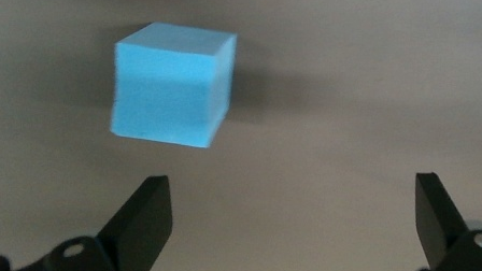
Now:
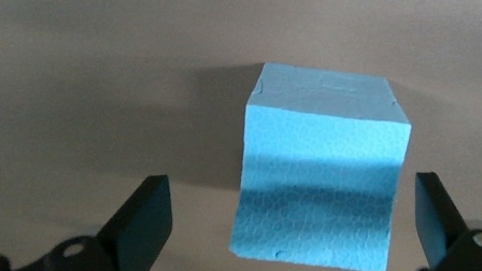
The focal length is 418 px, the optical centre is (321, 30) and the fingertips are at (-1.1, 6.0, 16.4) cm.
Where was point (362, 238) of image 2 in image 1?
[193, 125]
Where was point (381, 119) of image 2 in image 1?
[199, 53]
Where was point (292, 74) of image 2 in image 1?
[167, 29]
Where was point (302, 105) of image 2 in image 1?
[155, 44]
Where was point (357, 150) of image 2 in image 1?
[182, 69]
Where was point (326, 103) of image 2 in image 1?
[173, 44]
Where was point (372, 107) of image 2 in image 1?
[202, 46]
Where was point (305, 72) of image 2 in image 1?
[178, 28]
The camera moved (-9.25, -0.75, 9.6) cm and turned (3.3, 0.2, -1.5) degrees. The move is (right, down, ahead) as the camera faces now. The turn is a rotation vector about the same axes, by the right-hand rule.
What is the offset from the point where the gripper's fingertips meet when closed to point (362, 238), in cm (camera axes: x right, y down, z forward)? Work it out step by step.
Same point in image 1: (193, 125)
Lens distortion: small
Corrected for the turn = (193, 125) rotated by (-3.3, -0.2, 1.5) degrees = (187, 147)
Disparity in x = 187 − 362 = -175 px
Pixels from centre = 187 − 321 = -134 px
Depth = (focal length × move right − pixels from centre × move ahead) ÷ disparity = (418 × (-9.25) − (-134) × 9.6) ÷ (-175) = (-3866.5 − (-1286.4)) ÷ (-175) = -2580.1 ÷ (-175) = 14.7 cm
Right of the camera = (x − centre x) × depth ÷ focal length = (362 − 321) × 14.7 ÷ 418 = 1.4 cm
Down from the camera = (y − centre y) × depth ÷ focal length = (238 − 30) × 14.7 ÷ 418 = 7.3 cm
From the fingertips = (right, down, depth) − fingertips = (1.4, 7.3, 14.7) − (-1.1, 6.0, 16.4) = (2.5, 1.3, -1.7) cm
Between the fingers? maybe
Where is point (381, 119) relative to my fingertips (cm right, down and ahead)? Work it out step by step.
Same point in image 1: (199, 53)
Lens distortion: small
Corrected for the turn = (199, 53) rotated by (-3.3, -0.2, 1.5) degrees = (196, 74)
Disparity in x = 196 − 381 = -185 px
Pixels from centre = 196 − 321 = -125 px
Depth = (focal length × move right − pixels from centre × move ahead) ÷ disparity = (418 × (-9.25) − (-125) × 9.6) ÷ (-185) = (-3866.5 − (-1200)) ÷ (-185) = -2666.5 ÷ (-185) = 14.4 cm
Right of the camera = (x − centre x) × depth ÷ focal length = (381 − 321) × 14.4 ÷ 418 = 2.1 cm
Down from the camera = (y − centre y) × depth ÷ focal length = (119 − 30) × 14.4 ÷ 418 = 3.1 cm
From the fingertips = (right, down, depth) − fingertips = (2.1, 3.1, 14.4) − (-1.1, 6.0, 16.4) = (3.2, -2.9, -2.0) cm
Between the fingers? no
